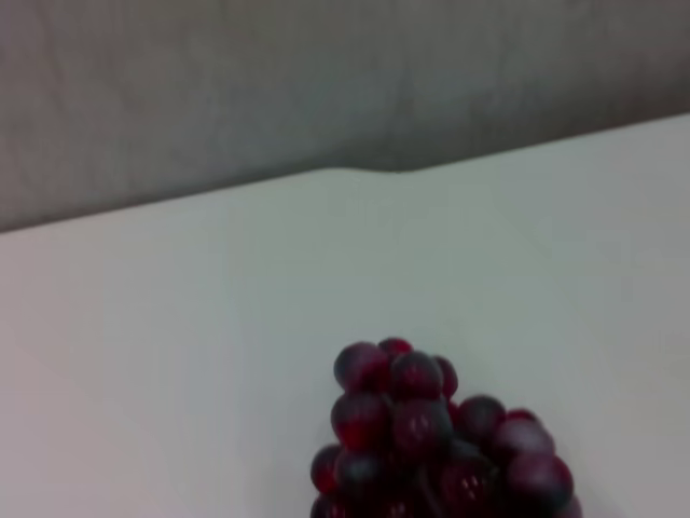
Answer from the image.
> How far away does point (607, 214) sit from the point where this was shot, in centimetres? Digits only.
39.8
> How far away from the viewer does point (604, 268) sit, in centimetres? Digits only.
36.3
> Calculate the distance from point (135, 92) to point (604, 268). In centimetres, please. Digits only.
28.9
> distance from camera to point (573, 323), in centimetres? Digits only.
33.5
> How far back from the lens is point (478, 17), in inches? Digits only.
16.0
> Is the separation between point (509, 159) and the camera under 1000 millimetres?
Yes
